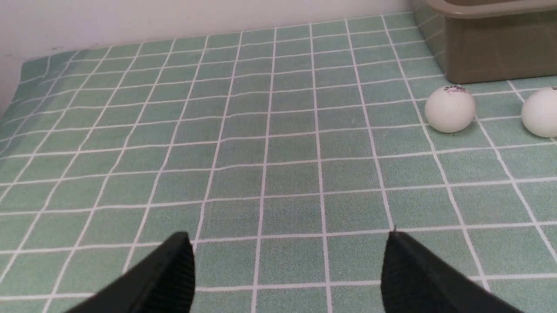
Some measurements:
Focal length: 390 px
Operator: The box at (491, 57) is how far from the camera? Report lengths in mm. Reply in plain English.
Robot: The camera is 367 millimeters from the box at (491, 57).
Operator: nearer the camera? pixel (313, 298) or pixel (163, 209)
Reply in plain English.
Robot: Pixel (313, 298) is closest.
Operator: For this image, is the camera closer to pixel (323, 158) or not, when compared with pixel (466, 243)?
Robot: No.
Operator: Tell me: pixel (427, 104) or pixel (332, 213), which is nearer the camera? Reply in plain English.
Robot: Looks like pixel (332, 213).
